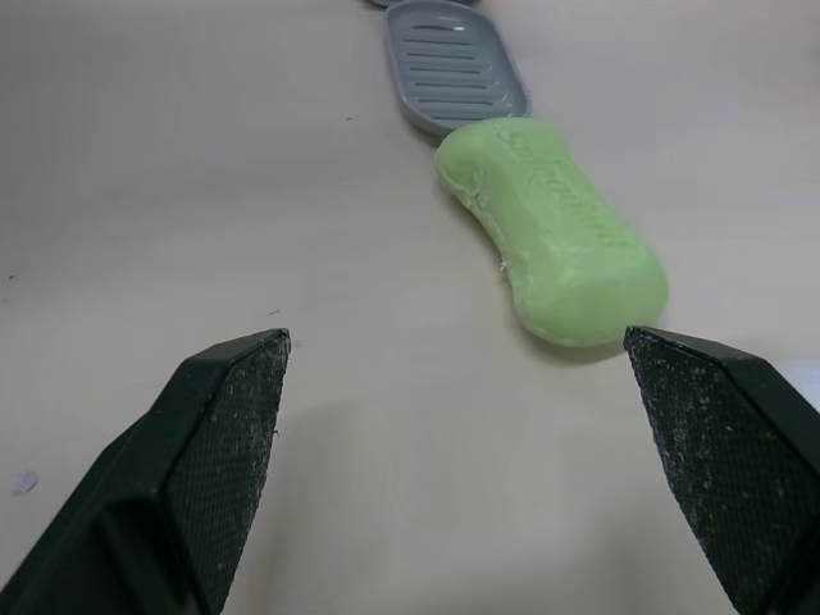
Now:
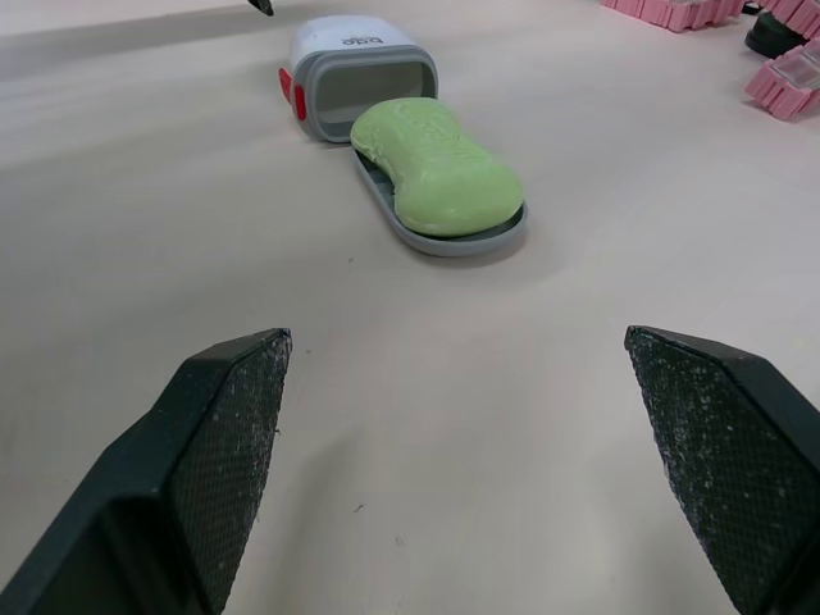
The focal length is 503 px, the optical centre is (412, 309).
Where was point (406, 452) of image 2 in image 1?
[330, 284]
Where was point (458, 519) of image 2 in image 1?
[351, 343]
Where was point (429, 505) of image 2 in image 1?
[332, 327]
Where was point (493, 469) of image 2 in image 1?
[397, 317]
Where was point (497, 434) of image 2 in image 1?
[412, 292]
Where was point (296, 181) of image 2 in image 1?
[329, 34]
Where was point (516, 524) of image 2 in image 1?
[396, 361]
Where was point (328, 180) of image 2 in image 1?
[359, 41]
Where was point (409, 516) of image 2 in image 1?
[312, 330]
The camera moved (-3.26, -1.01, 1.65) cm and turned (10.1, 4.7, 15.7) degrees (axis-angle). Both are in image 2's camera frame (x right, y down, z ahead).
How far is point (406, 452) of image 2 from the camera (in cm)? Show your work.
Match in image 1: (330, 284)
Lens distortion: small
With the camera's turn undone = (330, 284) rotated by (-10.1, -4.7, -15.7) degrees = (295, 402)
Disparity in x = 295 - 406 = -111 px
Pixels from centre = 295 - 412 = -117 px
Depth = (focal length · move right - pixels from centre · move ahead) / disparity = (503 · (-3.26) - (-117) · 1.65) / (-111) = (-1639.78 - (-193.05)) / (-111) = -1446.73 / (-111) = 13.0 cm
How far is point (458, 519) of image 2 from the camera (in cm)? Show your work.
Match in image 1: (351, 343)
Lens distortion: small
With the camera's turn undone = (351, 343) rotated by (-10.1, -4.7, -15.7) degrees = (331, 456)
Disparity in x = 331 - 458 = -127 px
Pixels from centre = 331 - 412 = -81 px
Depth = (focal length · move right - pixels from centre · move ahead) / disparity = (503 · (-3.26) - (-81) · 1.65) / (-127) = (-1639.78 - (-133.65)) / (-127) = -1506.13 / (-127) = 11.9 cm
